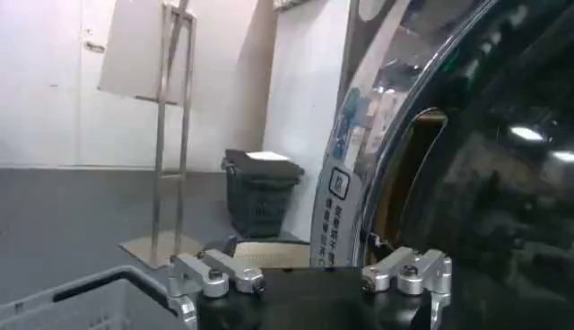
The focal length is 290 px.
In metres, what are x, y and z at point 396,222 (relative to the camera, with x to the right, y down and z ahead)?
(0.084, 0.042, 0.229)

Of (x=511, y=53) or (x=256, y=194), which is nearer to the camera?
(x=511, y=53)

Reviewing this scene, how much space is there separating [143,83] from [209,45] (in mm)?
343

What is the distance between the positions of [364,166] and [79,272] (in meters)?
1.269

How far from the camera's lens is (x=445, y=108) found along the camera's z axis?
0.609ft

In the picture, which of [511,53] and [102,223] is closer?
[511,53]

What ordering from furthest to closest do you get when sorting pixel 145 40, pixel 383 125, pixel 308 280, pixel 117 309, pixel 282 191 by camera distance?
1. pixel 282 191
2. pixel 145 40
3. pixel 117 309
4. pixel 383 125
5. pixel 308 280

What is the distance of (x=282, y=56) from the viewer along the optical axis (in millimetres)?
1817

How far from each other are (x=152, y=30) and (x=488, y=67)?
4.167ft

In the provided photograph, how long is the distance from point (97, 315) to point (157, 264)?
550 mm

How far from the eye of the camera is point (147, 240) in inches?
55.57

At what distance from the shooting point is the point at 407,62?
17.2cm

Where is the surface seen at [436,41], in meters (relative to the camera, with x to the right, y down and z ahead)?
(0.081, -0.070, 0.159)

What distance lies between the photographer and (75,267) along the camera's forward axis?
1098 millimetres

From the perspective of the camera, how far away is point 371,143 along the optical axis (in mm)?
193

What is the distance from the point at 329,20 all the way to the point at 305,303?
153.8cm

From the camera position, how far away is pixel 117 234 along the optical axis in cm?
142.7

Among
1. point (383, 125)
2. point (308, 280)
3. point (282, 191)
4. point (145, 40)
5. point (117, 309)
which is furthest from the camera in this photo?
point (282, 191)

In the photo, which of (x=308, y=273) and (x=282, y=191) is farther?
(x=282, y=191)

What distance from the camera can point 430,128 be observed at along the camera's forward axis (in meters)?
0.193

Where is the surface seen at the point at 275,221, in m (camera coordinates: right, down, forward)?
(-0.073, 0.289, 1.613)

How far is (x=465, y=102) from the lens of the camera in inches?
7.43

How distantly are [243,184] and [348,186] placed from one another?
1327 millimetres
